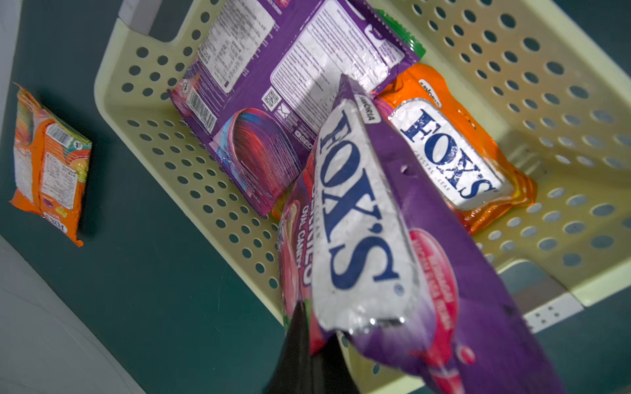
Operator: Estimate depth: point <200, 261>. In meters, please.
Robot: Point <200, 261> sits about 0.279 m away.
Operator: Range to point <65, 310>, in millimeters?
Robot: Approximately 394 mm.
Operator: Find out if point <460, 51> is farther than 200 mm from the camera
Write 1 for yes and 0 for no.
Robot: 0
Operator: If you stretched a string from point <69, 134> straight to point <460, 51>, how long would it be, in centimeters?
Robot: About 41.3 cm.
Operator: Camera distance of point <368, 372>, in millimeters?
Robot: Maybe 160 mm.
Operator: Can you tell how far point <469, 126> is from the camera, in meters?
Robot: About 0.156 m.
